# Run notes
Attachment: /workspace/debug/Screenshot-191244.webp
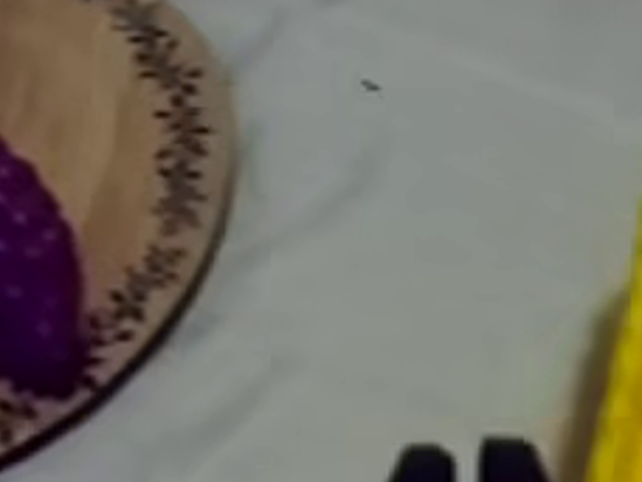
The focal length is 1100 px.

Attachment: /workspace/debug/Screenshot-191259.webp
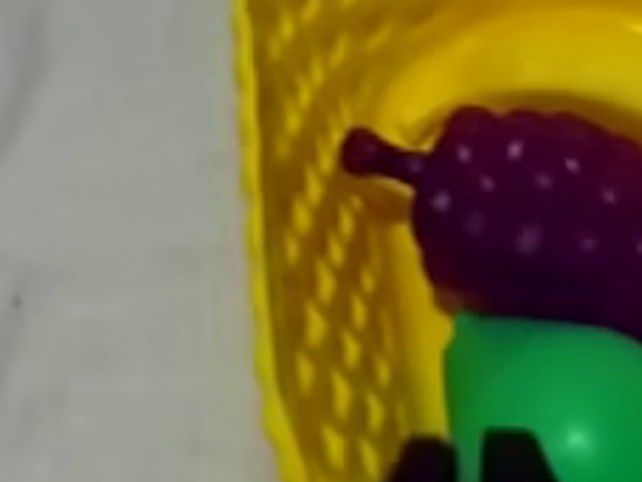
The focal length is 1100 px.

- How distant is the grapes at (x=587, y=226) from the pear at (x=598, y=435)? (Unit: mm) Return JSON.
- {"result_mm": 54}
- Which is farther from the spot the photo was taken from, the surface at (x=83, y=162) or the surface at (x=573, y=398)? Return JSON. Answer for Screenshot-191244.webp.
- {"result": "surface at (x=83, y=162)"}
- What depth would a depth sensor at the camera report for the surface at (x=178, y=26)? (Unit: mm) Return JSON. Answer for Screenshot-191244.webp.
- {"result_mm": 482}
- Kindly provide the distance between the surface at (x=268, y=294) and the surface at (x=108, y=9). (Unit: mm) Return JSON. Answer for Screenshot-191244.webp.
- {"result_mm": 173}
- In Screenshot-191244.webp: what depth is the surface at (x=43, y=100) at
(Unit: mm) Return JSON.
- {"result_mm": 463}
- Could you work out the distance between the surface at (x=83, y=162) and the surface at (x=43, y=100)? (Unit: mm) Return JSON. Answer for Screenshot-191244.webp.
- {"result_mm": 44}
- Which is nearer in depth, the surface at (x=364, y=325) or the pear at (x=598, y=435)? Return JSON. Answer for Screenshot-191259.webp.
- {"result": "pear at (x=598, y=435)"}
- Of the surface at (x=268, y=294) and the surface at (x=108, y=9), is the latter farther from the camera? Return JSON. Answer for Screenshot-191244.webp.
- {"result": true}
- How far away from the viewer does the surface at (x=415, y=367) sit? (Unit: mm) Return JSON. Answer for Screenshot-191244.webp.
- {"result_mm": 388}
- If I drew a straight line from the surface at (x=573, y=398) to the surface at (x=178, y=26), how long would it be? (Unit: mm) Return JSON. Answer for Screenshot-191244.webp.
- {"result_mm": 239}
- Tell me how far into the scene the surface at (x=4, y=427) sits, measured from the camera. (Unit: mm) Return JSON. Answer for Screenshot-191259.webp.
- {"result_mm": 336}
